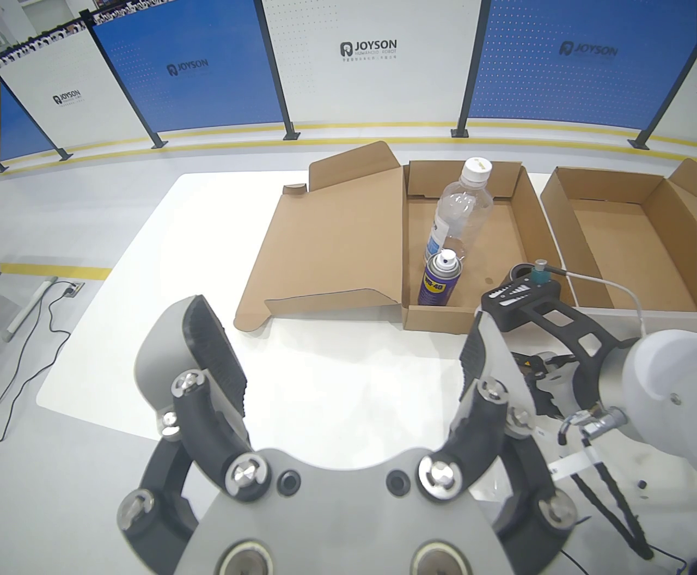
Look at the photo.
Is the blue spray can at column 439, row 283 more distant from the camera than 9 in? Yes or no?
yes
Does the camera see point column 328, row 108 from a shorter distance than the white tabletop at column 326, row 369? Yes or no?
no
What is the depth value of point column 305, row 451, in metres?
Roughly 0.320 m from the viewpoint.
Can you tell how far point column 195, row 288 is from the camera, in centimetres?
The depth is 47.5 cm.
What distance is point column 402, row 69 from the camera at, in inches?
Point column 402, row 69 sits about 72.2 in away.
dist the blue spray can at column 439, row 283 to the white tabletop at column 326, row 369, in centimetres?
approx 19.2 cm
